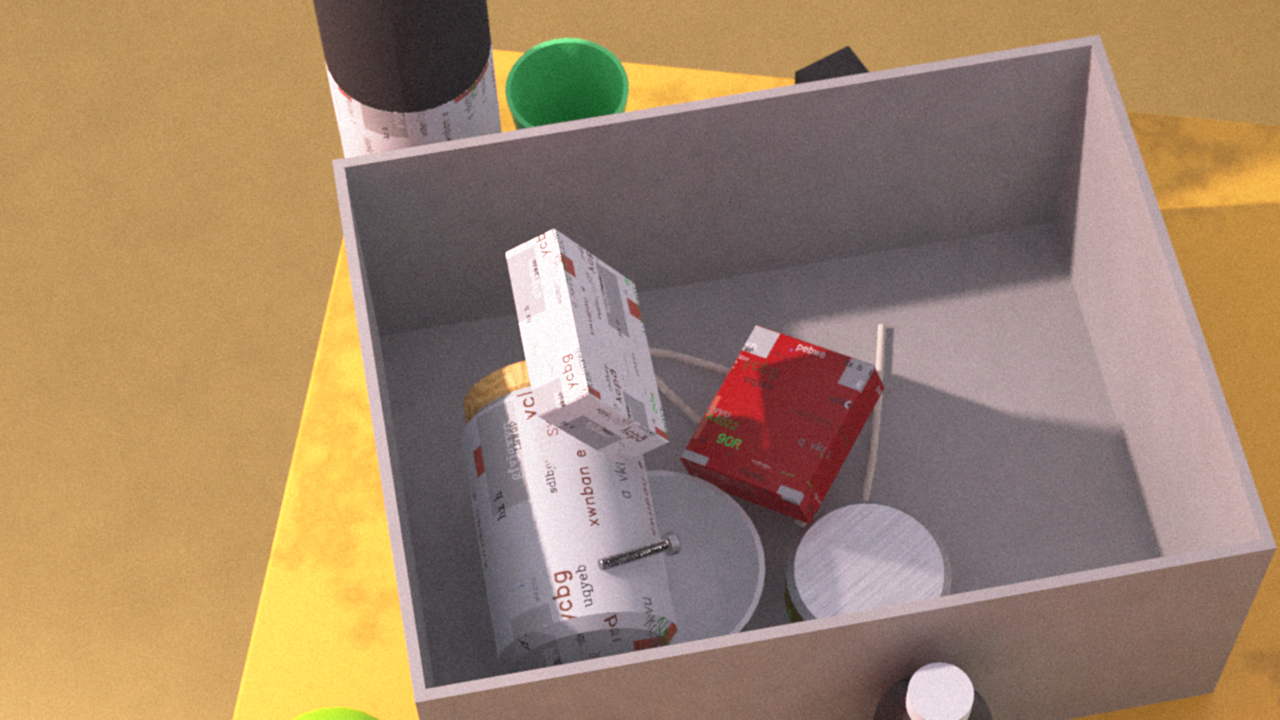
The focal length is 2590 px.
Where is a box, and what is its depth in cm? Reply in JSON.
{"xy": [783, 423], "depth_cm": 134.9}
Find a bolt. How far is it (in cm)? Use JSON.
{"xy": [643, 552], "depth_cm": 124.7}
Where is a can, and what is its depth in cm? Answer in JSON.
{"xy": [863, 561], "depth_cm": 133.0}
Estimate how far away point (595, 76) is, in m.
1.47
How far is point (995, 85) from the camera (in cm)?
135.0
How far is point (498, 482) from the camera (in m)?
1.27
